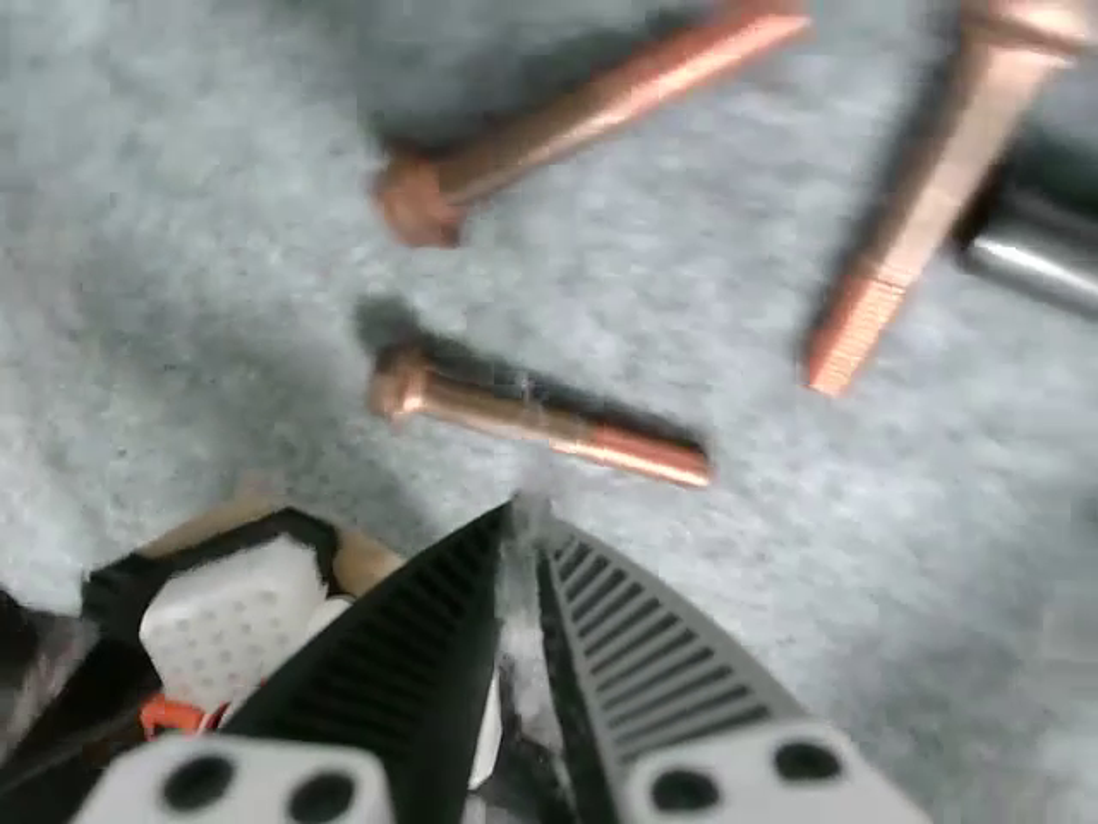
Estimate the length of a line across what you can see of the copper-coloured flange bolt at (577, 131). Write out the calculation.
Actual size ≈ 7.3 cm
Endpoints: (384, 217), (795, 35)
Apparent size = sqrt((795 - 384)^2 + (217 - 35)^2) = 449 px
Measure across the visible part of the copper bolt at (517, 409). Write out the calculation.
Actual size ≈ 7.0 cm
Endpoints: (373, 377), (698, 449)
Apparent size = sqrt((698 - 373)^2 + (449 - 377)^2) = 333 px
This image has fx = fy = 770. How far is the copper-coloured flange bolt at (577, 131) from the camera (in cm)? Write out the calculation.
Depth = focal length * actual size / apparent size = 770 * 7.3 / 449 = 12.5 cm
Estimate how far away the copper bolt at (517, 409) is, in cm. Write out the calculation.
Depth = focal length * actual size / apparent size = 770 * 7.0 / 333 = 16.2 cm
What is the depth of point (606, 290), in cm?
15.0
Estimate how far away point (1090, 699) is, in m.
0.190
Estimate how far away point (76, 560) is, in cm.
22.2
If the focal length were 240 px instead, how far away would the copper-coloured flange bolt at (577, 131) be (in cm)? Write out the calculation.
Depth = focal length * actual size / apparent size = 240 * 7.3 / 449 = 3.9 cm
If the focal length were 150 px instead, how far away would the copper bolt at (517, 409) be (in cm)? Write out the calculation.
Depth = focal length * actual size / apparent size = 150 * 7.0 / 333 = 3.2 cm
